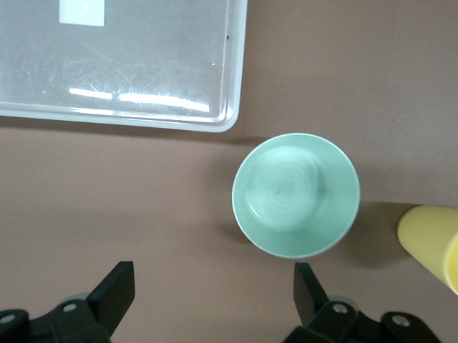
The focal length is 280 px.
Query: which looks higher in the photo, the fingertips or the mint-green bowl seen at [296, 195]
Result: The mint-green bowl seen at [296, 195].
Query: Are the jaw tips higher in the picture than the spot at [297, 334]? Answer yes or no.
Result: Yes.
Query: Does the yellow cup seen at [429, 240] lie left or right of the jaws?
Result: Right.
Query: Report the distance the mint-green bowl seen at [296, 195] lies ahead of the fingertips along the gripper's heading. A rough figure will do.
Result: 14 cm.
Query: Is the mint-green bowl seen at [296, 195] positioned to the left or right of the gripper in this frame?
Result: Right.
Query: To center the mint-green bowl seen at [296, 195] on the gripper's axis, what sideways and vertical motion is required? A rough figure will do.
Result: 8 cm right and 3 cm up.
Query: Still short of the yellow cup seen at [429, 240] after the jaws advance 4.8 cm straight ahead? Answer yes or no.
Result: Yes.
